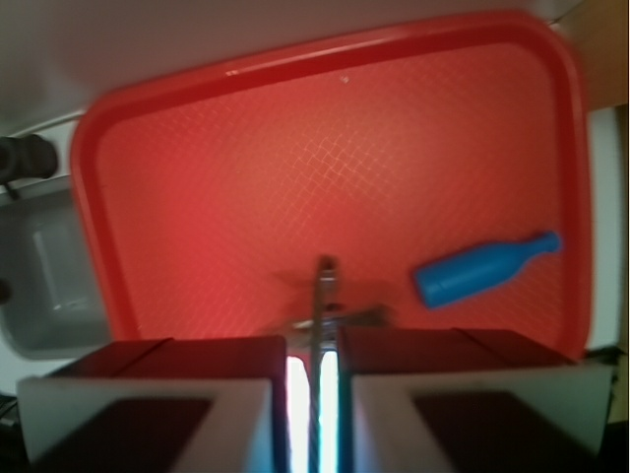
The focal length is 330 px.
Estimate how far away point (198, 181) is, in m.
0.270
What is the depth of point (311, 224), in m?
0.270
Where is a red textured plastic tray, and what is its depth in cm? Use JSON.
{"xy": [392, 148], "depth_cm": 25.3}
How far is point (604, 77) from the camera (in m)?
0.202
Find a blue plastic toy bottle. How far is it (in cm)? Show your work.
Location: (469, 273)
Edges: (482, 245), (496, 285)
Size in pixels = √((496 − 482)² + (285 − 245)²) = 42 px
Actual size ≈ 3.2 cm
Depth = focal length × actual size / size in pixels = 330 × 3.2 / 42 = 25.1 cm
